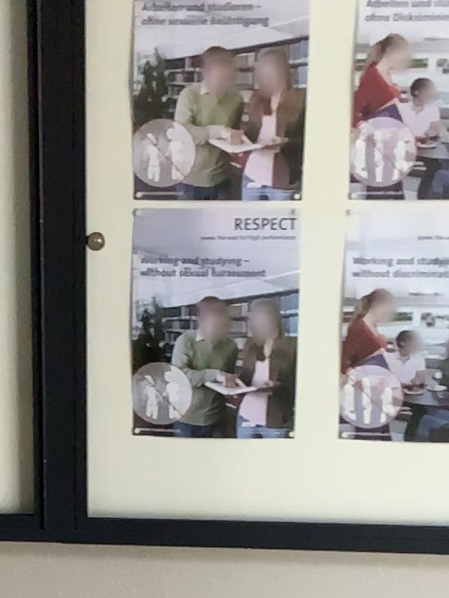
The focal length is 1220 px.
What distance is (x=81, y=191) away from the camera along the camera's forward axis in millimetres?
2170

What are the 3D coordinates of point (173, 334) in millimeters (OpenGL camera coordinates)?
(-93, -64, -2207)

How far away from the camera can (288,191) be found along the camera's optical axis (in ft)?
7.14

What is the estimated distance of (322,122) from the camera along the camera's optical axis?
2.16 m

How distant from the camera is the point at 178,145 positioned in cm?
216

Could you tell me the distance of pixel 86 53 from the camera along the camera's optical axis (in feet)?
7.02

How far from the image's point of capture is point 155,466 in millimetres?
2247

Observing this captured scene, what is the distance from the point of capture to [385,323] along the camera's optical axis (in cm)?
222

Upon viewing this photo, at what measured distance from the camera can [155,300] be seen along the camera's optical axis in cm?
220

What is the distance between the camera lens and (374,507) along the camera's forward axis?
2.26 m
